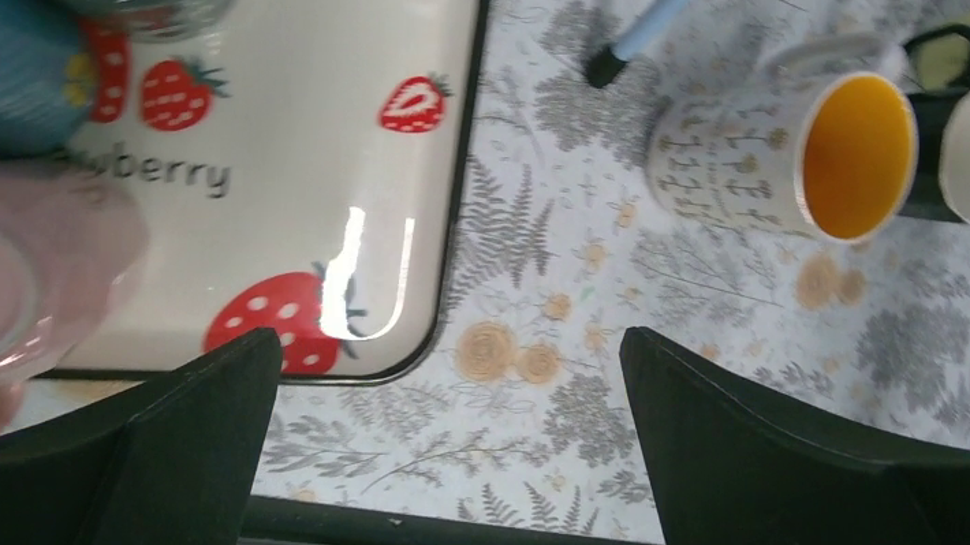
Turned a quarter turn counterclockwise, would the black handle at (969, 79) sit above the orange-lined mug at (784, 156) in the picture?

yes

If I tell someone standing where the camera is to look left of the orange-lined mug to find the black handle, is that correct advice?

no

